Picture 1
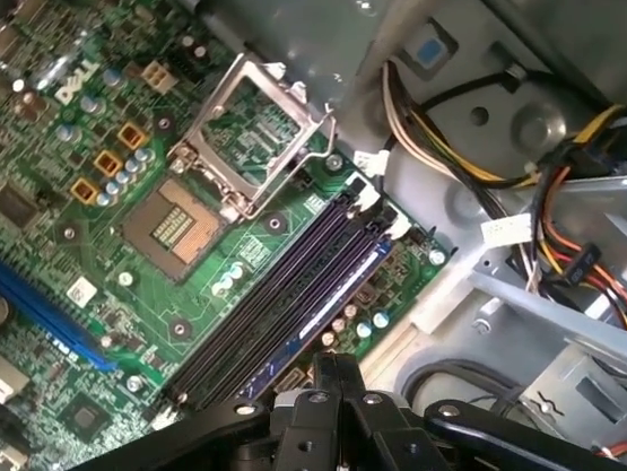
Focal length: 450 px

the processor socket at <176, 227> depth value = 0.226 metres
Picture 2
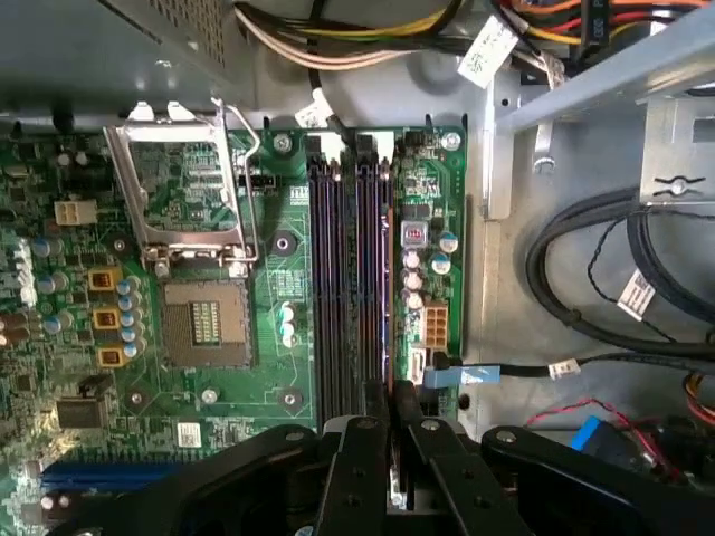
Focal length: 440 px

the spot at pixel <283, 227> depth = 0.196 metres
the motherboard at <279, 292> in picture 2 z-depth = 0.201 metres
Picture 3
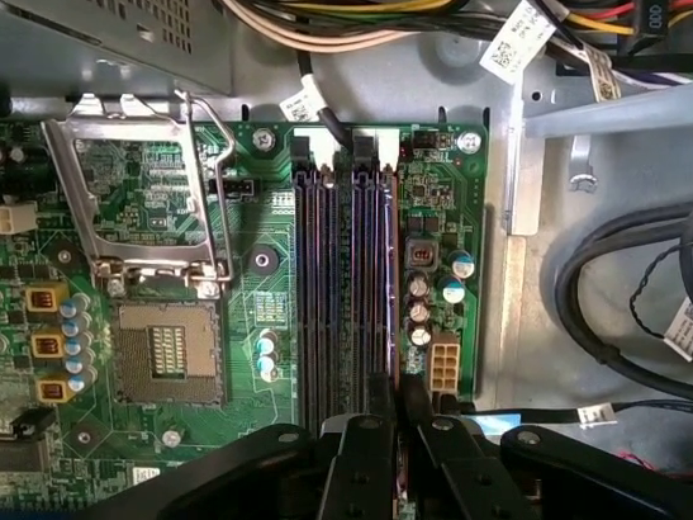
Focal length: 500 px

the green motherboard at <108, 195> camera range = 0.183 metres
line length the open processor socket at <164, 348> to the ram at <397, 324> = 0.091 metres
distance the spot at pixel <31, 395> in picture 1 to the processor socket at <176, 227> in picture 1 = 0.121 metres
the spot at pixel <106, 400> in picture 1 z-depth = 0.233 metres
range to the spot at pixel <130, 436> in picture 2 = 0.216 metres
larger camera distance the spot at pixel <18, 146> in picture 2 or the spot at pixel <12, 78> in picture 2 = The spot at pixel <18, 146> in picture 2
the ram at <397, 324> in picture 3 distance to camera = 0.174 metres
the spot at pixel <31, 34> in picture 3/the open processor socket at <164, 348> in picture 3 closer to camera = The spot at pixel <31, 34> in picture 3
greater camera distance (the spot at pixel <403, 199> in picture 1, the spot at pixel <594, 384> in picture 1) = The spot at pixel <403, 199> in picture 1
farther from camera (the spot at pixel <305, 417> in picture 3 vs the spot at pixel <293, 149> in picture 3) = The spot at pixel <305, 417> in picture 3
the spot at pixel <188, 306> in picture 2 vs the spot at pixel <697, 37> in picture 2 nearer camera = The spot at pixel <697, 37> in picture 2
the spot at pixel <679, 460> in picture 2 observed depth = 0.191 metres
